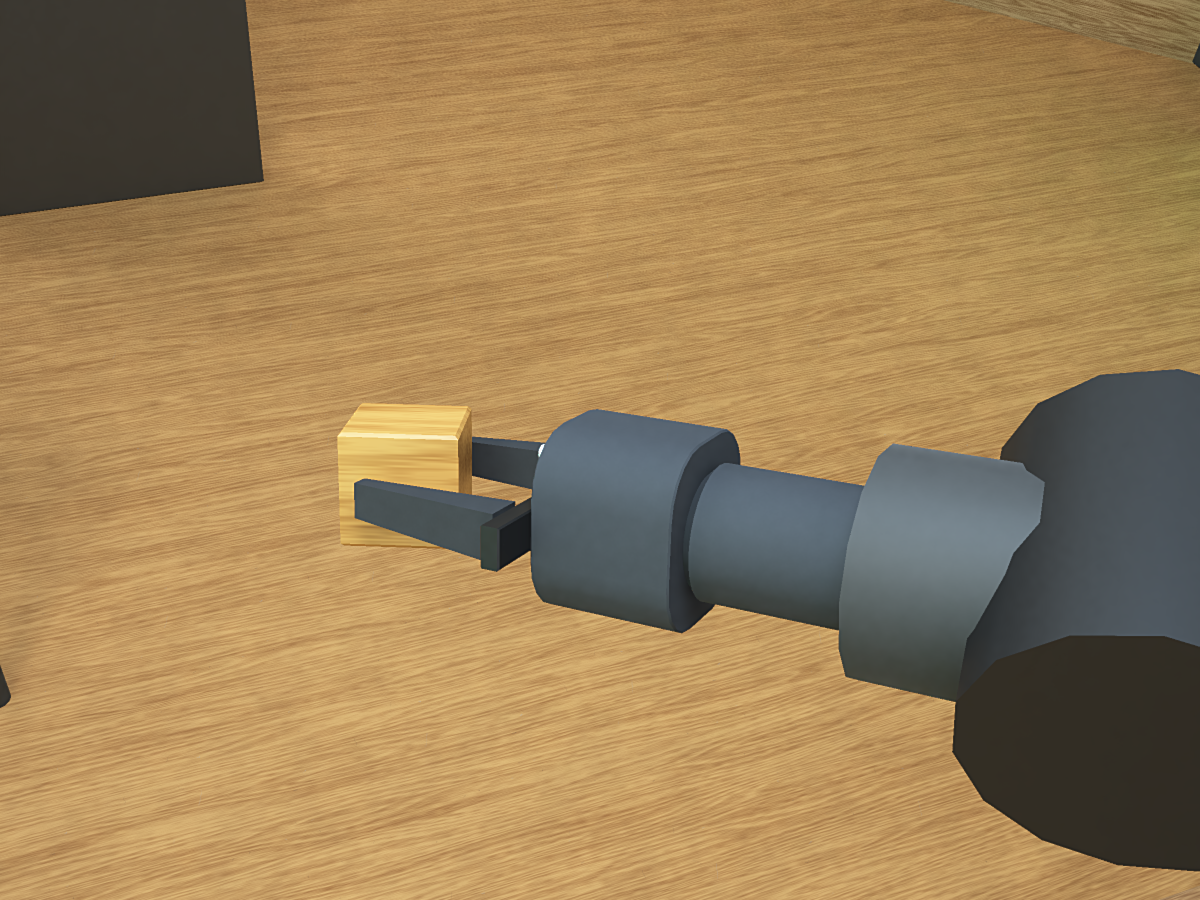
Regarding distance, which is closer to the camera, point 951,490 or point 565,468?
point 951,490

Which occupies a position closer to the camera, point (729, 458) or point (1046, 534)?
point (1046, 534)

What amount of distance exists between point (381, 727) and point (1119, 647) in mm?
1334

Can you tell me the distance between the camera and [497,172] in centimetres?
234.6

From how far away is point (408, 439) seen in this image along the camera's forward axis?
0.42 metres

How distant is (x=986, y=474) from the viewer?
14.00 inches

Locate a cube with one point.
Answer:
(401, 459)

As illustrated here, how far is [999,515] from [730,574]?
0.07 metres

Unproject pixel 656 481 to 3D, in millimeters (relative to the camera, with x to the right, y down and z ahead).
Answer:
(15, 8, 381)

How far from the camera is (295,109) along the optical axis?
2.43 metres

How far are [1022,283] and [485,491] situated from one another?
38.32 inches

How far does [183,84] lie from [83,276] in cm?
32.3

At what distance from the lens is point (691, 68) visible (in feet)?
8.67

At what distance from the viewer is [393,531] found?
0.43 m

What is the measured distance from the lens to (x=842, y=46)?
274.9 cm

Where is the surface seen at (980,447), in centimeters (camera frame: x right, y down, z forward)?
(52.9, -0.3, 196.3)

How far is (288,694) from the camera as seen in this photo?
5.184 feet

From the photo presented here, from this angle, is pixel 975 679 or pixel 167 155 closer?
pixel 975 679
